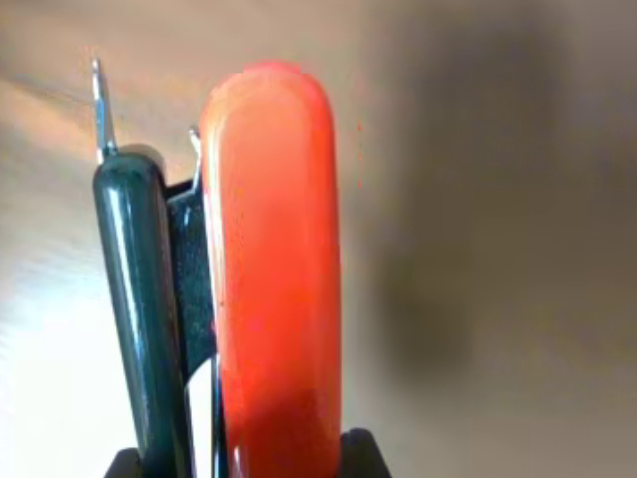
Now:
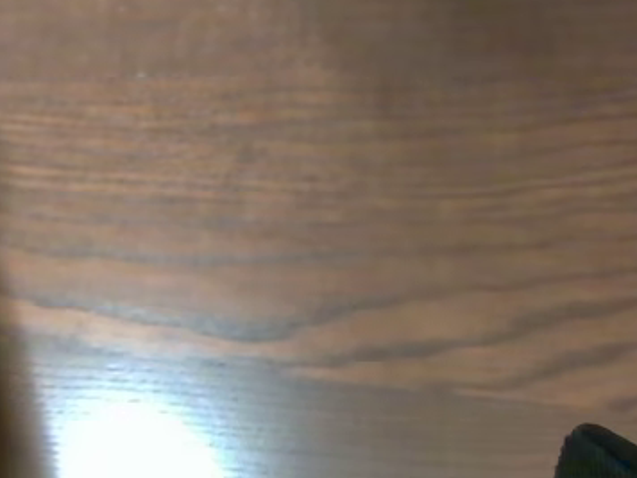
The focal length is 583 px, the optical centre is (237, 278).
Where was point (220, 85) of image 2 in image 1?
out of view
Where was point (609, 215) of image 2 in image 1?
out of view
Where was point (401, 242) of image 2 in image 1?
out of view
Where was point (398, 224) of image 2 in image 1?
out of view
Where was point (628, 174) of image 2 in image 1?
out of view
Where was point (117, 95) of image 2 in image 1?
out of view
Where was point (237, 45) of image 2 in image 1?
out of view
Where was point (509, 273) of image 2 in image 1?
out of view
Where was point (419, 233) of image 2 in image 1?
out of view
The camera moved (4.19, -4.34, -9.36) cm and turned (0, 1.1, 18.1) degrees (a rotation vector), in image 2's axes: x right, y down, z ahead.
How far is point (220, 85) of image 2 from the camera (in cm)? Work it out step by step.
In image 1: out of view, so can't triangulate
Depth by eye ≈ 26.7 cm
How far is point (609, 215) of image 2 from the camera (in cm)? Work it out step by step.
In image 1: out of view, so can't triangulate
Depth by eye ≈ 24.8 cm
